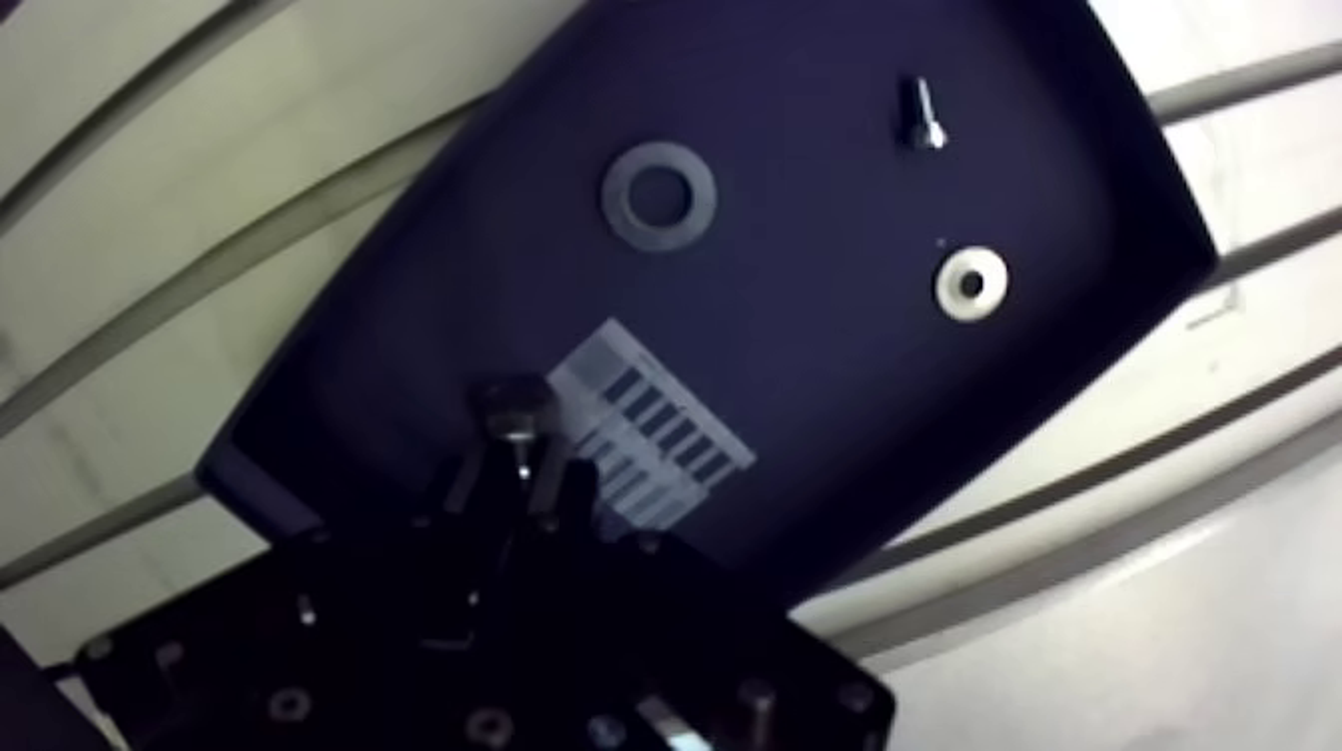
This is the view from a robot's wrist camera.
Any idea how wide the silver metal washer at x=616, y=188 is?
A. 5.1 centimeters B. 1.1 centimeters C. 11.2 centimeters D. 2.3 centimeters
D
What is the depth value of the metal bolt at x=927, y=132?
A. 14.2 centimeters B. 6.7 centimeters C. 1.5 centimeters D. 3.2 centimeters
A
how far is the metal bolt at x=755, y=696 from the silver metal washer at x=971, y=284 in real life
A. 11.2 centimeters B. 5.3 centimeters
A
